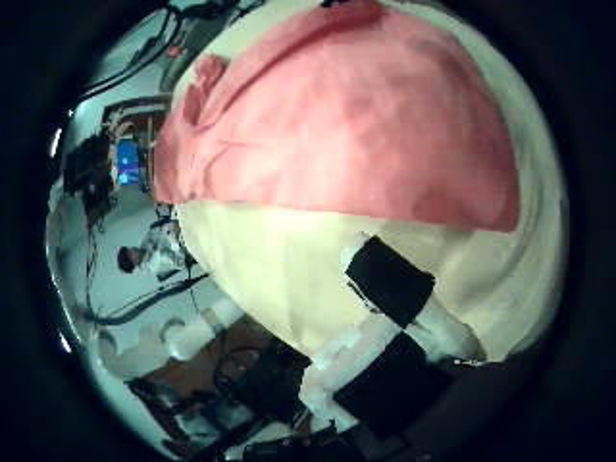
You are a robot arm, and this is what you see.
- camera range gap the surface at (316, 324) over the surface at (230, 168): 4cm
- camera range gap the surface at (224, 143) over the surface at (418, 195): 9cm
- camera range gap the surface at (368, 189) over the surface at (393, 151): 2cm
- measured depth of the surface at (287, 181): 15cm
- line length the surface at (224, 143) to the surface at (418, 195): 24cm
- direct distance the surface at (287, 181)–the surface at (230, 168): 9cm
